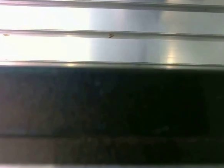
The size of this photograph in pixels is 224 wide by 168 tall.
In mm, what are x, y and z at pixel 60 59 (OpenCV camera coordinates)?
(-66, -31, 197)

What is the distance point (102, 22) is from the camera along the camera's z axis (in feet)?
0.661

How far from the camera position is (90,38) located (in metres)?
0.201

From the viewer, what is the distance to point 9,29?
7.84 inches

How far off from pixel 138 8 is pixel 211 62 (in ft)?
0.386

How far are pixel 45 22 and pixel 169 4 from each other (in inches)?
6.44

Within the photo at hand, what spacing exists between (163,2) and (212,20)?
0.229 feet

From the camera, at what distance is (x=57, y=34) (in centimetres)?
20.1

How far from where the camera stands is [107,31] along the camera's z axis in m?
0.203

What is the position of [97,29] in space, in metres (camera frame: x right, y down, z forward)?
(-0.018, -0.070, 0.201)

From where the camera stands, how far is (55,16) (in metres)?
0.201

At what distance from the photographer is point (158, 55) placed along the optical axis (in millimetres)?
197

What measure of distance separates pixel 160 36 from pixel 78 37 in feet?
0.353

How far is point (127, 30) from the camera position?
0.201m

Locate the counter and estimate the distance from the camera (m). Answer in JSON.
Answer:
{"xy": [116, 48], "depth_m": 0.199}
